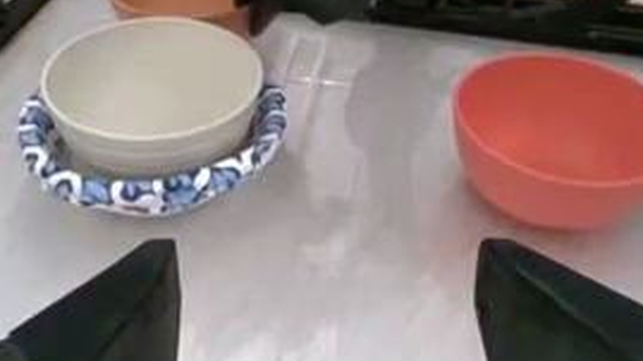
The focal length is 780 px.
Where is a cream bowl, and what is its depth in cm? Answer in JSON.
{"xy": [156, 77], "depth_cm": 63.8}
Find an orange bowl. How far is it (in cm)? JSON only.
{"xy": [570, 135], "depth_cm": 62.5}
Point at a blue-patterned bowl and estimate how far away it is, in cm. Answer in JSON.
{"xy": [170, 194], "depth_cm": 53.4}
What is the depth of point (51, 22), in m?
0.841
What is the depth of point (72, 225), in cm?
57.9
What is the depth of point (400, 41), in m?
0.818
